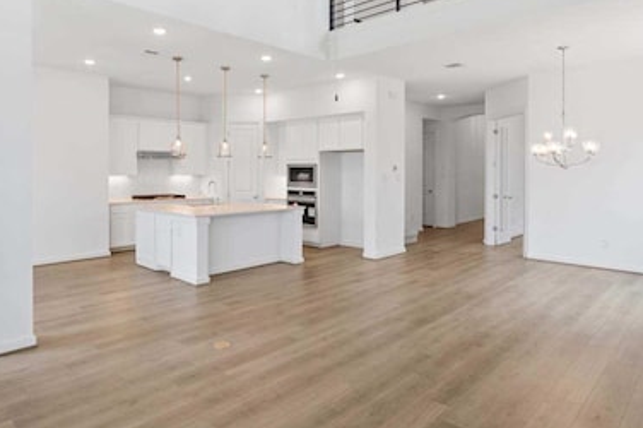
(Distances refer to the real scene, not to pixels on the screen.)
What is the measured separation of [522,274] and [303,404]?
4.81m

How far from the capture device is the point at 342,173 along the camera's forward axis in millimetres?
9025

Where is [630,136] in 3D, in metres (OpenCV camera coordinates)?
(4.33, -1.16, 6.93)

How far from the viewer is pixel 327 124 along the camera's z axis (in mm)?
8245

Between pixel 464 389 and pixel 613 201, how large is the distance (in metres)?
5.31

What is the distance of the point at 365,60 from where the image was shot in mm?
6405

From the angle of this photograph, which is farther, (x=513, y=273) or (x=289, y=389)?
(x=513, y=273)

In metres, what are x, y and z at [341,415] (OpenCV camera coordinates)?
(0.09, 1.18, 2.79)

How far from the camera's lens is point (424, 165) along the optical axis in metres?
11.7

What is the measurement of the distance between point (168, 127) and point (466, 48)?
5525mm

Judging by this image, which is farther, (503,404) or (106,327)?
(106,327)

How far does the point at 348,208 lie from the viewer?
8978 mm

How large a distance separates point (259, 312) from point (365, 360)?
4.60 feet

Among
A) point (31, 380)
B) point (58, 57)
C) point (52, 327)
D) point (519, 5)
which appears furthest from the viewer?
point (58, 57)

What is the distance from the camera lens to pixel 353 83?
7693 millimetres

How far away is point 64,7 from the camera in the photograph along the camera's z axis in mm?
3853

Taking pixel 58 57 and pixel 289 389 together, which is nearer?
pixel 289 389

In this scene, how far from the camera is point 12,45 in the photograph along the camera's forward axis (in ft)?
10.2

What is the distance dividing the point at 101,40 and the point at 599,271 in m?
7.51

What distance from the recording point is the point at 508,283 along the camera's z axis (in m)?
6.20

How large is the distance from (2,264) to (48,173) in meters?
3.84

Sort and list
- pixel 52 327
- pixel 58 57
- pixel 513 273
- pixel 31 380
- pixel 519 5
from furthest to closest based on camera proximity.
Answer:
pixel 513 273 → pixel 58 57 → pixel 519 5 → pixel 52 327 → pixel 31 380

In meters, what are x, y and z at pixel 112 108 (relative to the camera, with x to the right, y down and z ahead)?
(-3.96, -1.99, 7.76)
